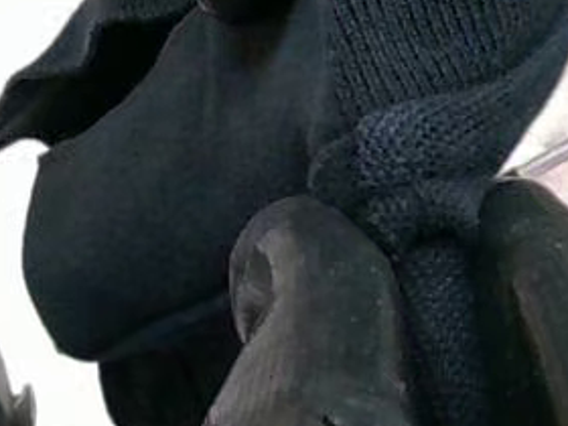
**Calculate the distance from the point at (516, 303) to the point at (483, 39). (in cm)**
Somewhere around 3.1 centimeters.

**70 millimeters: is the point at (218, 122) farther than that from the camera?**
yes

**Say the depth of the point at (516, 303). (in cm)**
About 7.0 centimeters from the camera.

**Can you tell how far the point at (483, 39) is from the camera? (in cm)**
Looks like 8.6 centimeters.

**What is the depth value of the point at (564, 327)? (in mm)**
Around 65 millimeters.

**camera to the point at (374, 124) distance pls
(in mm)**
That's 83 millimeters.

